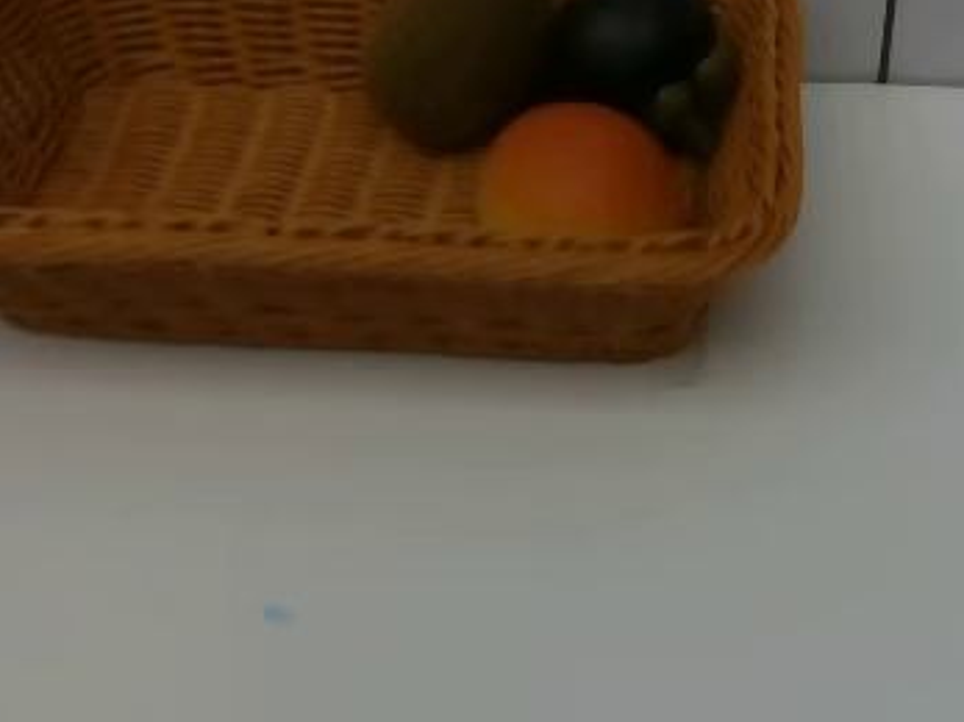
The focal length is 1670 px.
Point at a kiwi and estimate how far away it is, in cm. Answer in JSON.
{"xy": [451, 56], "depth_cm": 60.7}
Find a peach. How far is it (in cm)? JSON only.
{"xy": [576, 168], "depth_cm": 56.4}
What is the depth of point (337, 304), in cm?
55.0
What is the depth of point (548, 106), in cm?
58.4
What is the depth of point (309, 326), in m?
0.566
